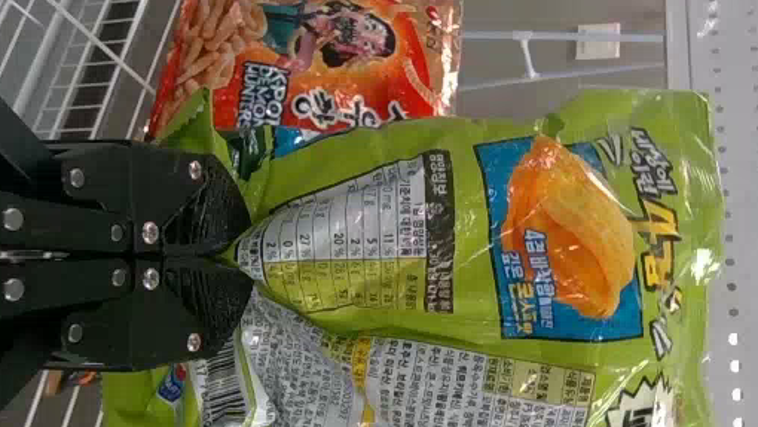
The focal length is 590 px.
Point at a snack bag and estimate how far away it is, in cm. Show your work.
Pixel: (320, 63)
Endpoints: (174, 39), (451, 103)
Span in pixels = √((451 - 174)² + (103 - 39)²) = 284 px
Physical span ≈ 20.5 cm
Distance = focal length · physical span / span in pixels = 590 · 20.5 / 284 = 42.6 cm
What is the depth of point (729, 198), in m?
0.373
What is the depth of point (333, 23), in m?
0.423
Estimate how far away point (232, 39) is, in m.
0.413
